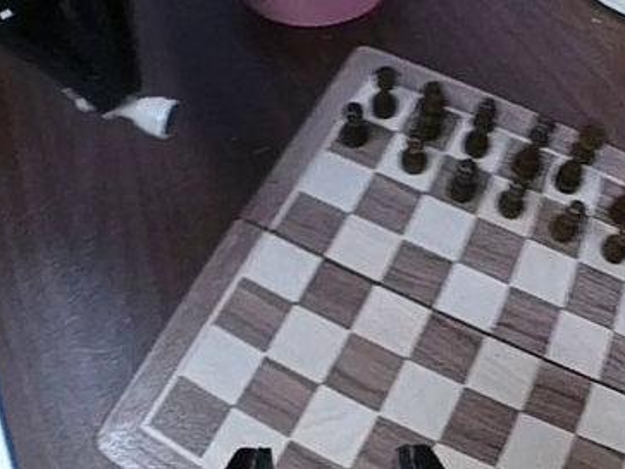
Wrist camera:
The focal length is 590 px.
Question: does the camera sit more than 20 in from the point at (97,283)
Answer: No

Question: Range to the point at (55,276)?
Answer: About 329 mm

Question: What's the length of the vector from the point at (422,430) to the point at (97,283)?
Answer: About 197 mm

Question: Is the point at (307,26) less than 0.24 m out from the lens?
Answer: No

